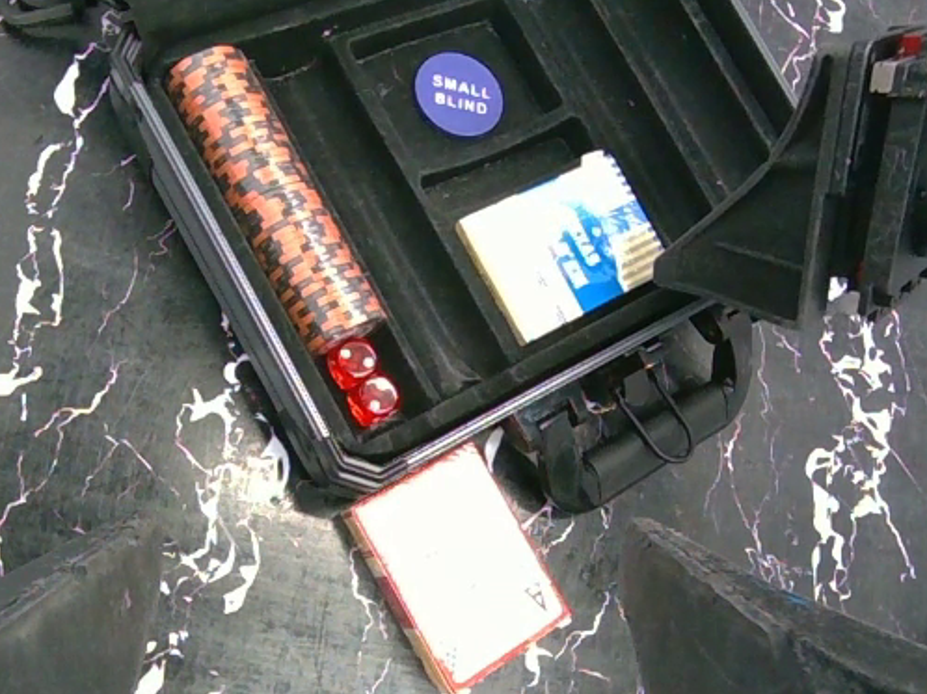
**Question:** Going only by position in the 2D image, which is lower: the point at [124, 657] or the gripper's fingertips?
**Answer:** The point at [124, 657].

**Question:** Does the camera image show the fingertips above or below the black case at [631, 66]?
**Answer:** Below.

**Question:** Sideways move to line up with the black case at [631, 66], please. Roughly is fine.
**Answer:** Right by 13 cm.

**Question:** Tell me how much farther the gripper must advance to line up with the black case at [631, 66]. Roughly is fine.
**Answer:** About 34 cm.

